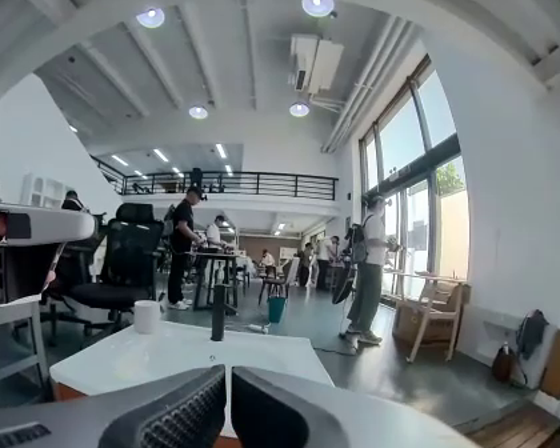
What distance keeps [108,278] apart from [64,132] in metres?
4.05

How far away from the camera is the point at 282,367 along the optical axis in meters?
0.47

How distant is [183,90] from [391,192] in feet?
23.68

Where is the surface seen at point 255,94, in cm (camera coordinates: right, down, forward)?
(-65.2, -451.8, 655.0)

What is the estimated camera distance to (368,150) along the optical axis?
20.827 feet

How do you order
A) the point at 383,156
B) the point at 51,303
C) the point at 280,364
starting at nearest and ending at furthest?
the point at 280,364
the point at 51,303
the point at 383,156

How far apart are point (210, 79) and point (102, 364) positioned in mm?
7607

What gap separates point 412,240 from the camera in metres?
3.88

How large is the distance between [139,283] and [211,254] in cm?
111.4

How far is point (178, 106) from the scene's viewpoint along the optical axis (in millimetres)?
6552

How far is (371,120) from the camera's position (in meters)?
5.74

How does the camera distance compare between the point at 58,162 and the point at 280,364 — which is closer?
the point at 280,364

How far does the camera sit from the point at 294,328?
7.548 ft

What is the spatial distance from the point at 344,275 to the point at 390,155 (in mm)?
4174

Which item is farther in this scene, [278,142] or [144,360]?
[278,142]

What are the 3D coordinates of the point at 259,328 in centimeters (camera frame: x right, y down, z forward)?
(-19.4, 116.5, 204.3)

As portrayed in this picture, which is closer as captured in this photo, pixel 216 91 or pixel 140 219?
pixel 140 219

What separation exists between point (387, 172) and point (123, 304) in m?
5.91

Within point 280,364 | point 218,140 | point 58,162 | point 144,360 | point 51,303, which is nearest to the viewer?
point 144,360

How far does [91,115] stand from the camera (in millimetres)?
5554

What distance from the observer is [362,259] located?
222.6cm

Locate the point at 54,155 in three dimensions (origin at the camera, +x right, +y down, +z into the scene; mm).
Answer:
(-4165, -1635, 2340)

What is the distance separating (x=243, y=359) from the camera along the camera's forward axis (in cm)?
48.4
